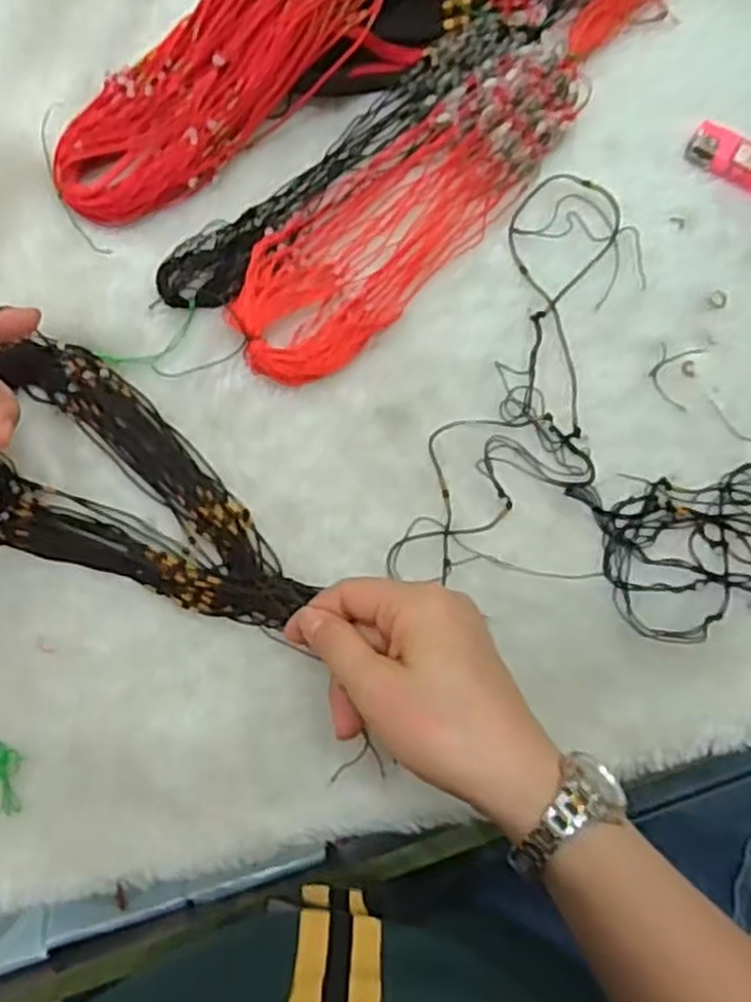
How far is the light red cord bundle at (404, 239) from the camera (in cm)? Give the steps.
Endpoints: (245, 358), (577, 71)
Real size ≈ 23.7 cm
Size in the image = sqrt((577 - 245)^2 + (358 - 71)^2) = 439 px
Focal length ≈ 810 px
Distance from the camera = focal length * real size / size in the image = 810 * 23.7 / 439 = 43.7 cm
